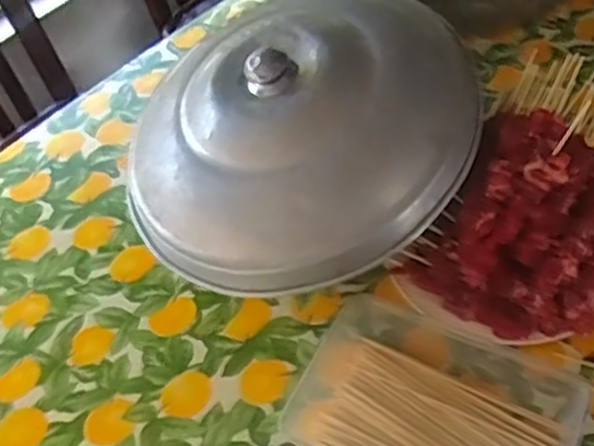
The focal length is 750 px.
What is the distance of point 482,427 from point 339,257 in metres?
0.193

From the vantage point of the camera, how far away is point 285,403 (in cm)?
70.8

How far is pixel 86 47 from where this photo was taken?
162.5 centimetres

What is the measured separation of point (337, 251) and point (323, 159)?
0.273ft

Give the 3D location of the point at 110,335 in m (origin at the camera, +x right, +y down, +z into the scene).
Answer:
(-0.185, 0.112, 0.786)

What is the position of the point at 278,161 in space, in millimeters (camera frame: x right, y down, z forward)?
(-15, -55, 660)

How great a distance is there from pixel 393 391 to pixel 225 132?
27.9 cm

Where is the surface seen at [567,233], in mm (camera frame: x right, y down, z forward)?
(258, 11, 692)

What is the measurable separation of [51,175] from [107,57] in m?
0.775

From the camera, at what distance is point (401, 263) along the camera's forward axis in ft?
2.427

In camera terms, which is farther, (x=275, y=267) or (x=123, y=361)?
(x=123, y=361)

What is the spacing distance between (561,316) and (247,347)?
0.995 feet

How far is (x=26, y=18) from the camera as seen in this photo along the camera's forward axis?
1.427 metres

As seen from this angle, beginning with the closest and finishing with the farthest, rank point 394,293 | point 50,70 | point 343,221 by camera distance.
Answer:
point 343,221 < point 394,293 < point 50,70

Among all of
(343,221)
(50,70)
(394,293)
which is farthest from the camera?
(50,70)

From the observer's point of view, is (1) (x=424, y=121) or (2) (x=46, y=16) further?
(2) (x=46, y=16)

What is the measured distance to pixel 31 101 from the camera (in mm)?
1492

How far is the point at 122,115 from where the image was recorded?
1004mm

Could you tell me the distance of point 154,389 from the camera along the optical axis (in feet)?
2.426

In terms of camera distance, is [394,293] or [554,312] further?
[394,293]

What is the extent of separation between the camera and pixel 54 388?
0.759 metres

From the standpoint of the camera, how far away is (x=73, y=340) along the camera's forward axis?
2.601 ft

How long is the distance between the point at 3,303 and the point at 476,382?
50.0 cm
